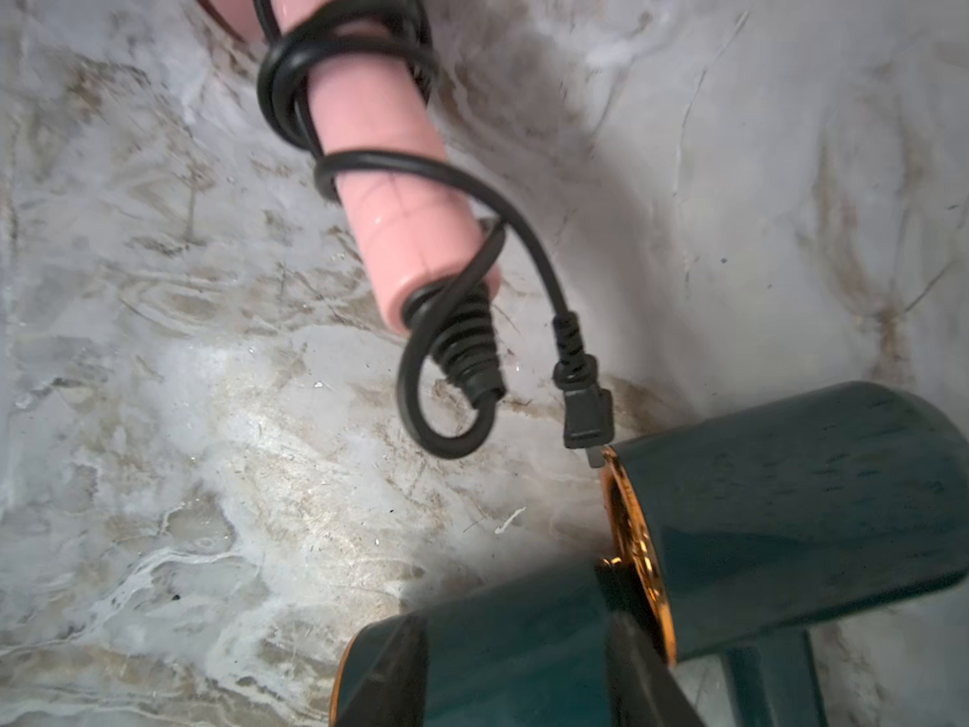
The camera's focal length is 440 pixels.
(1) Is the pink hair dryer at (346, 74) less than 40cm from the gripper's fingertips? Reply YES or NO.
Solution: YES.
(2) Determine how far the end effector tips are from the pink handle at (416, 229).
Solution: About 3.9in.
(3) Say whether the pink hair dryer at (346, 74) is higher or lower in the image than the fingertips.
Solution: Higher.
